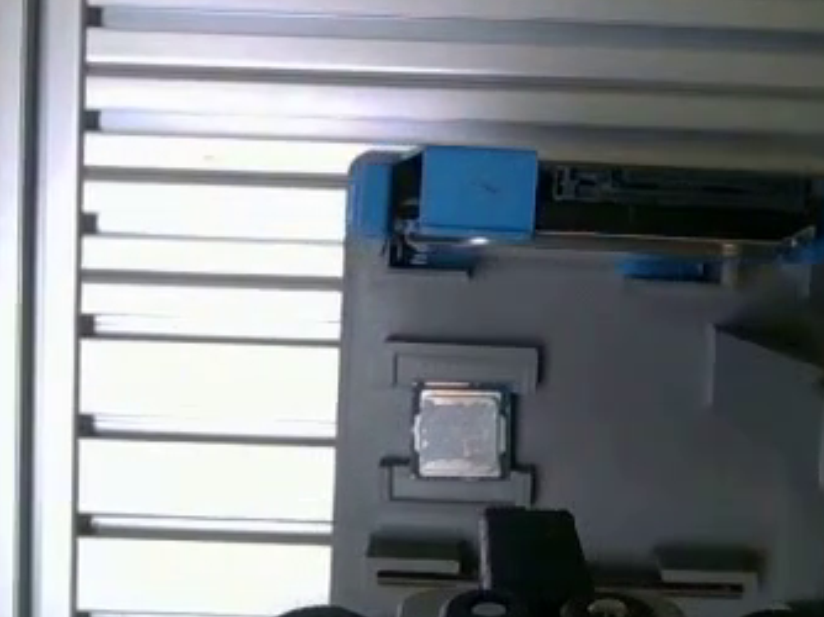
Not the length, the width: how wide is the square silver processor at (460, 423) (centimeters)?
roughly 3.5 cm

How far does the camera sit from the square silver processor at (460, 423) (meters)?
roughly 0.361 m

